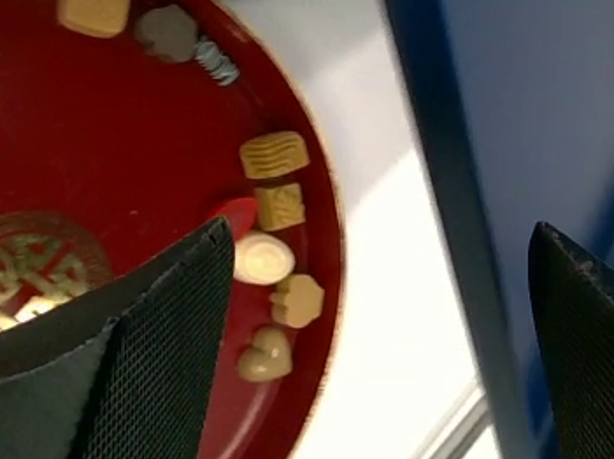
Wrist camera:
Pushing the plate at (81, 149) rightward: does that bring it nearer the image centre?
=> Yes
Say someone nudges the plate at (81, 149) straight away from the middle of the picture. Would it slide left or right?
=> Left
